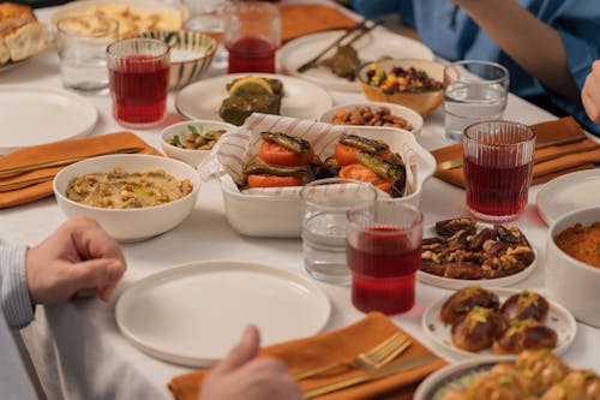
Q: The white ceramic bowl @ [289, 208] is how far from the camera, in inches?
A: 71.4 inches
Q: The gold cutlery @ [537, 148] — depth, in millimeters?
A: 2120 millimeters
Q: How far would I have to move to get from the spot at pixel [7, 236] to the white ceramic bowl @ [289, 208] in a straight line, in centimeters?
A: 35.6 centimeters
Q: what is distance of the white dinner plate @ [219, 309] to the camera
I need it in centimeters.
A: 169.5 centimeters
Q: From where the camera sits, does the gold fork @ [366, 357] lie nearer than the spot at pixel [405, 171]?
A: yes
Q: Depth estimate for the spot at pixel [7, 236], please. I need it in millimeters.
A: 1885 millimeters
